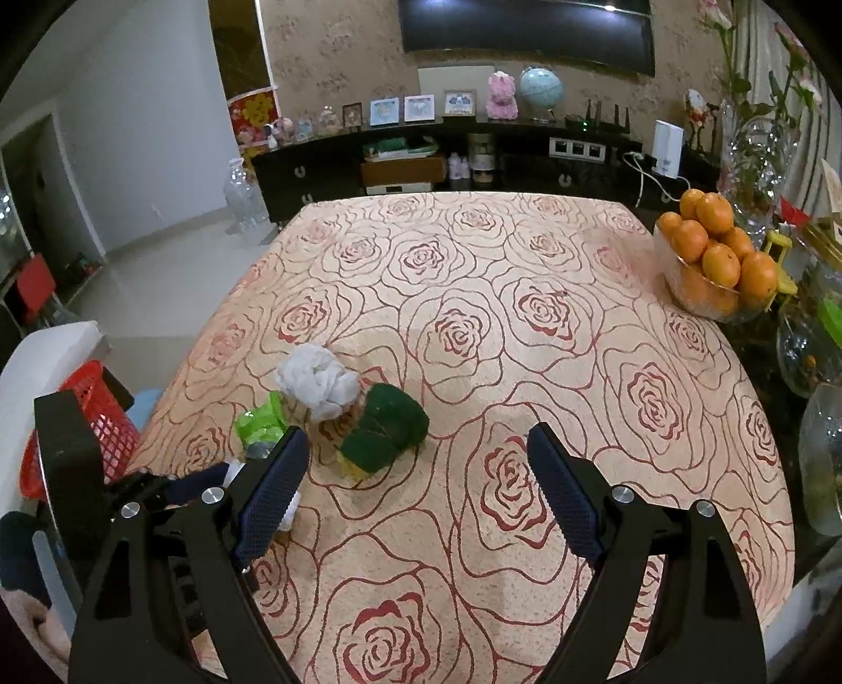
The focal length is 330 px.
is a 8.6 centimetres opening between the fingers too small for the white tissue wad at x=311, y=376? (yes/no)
no
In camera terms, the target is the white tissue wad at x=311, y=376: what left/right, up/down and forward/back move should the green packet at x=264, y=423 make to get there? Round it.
right 4 centimetres, up 4 centimetres and back 0 centimetres
